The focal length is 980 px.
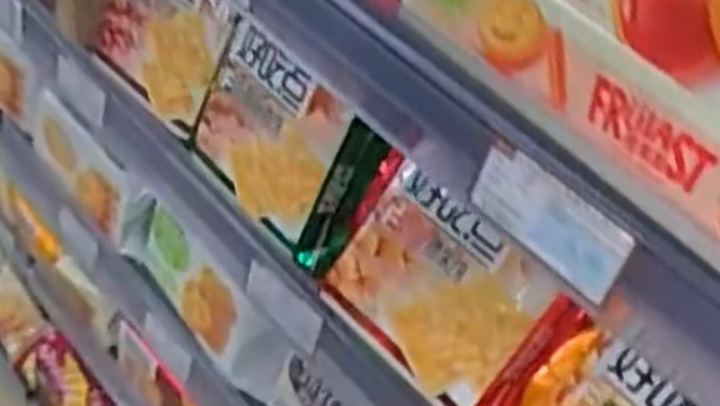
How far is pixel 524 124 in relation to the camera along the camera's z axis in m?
0.397

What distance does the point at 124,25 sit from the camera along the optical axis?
0.700 m

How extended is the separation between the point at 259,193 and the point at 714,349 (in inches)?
12.95

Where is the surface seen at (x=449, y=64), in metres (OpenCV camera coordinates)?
(0.038, -0.059, 0.423)

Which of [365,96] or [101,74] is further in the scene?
[101,74]

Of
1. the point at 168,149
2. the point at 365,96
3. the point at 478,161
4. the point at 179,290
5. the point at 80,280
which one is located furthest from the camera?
the point at 80,280

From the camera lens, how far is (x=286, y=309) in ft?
2.086

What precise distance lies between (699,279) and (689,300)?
1.1cm

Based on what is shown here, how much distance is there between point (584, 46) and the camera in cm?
36.4

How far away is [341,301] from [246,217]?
102 millimetres

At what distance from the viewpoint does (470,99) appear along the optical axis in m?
0.413

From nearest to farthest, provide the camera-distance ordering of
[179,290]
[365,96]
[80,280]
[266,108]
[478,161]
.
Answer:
[478,161] → [365,96] → [266,108] → [179,290] → [80,280]

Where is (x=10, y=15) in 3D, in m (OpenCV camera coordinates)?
(-0.288, -0.154, 0.809)

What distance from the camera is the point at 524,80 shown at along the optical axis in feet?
1.302

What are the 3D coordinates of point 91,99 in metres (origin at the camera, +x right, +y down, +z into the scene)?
(-0.204, -0.079, 0.744)

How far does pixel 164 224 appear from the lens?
0.857m

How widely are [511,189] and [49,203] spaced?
70.8 centimetres

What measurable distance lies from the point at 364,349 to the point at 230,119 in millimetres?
175

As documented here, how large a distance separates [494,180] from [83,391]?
92.5 centimetres

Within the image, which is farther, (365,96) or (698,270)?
(365,96)

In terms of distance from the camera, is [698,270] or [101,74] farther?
[101,74]

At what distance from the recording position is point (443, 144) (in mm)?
435

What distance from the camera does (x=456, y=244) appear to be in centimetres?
53.9
